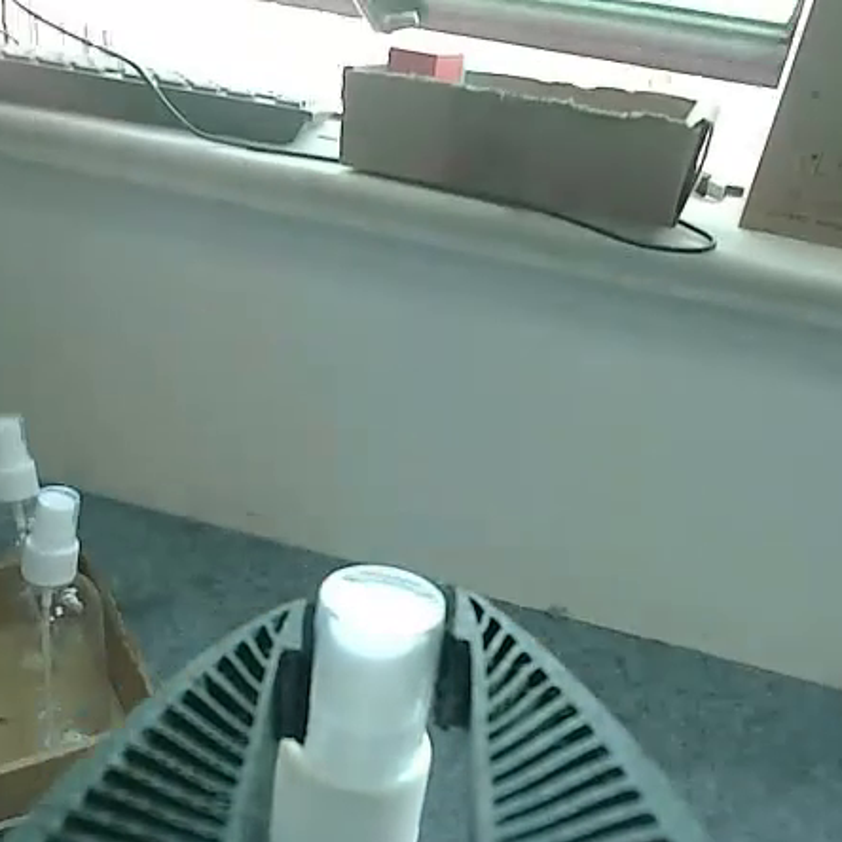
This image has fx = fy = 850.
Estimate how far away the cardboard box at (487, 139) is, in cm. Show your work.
Physical size ≈ 17.7 cm
Edges: (344, 123), (700, 165)
Size in the image = sqrt((700 - 344)^2 + (165 - 123)^2) = 358 px
Depth = focal length * physical size / size in the image = 850 * 17.7 / 358 = 42.0 cm
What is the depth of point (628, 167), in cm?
40.2
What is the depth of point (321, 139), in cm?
48.6
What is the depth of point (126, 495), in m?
0.620
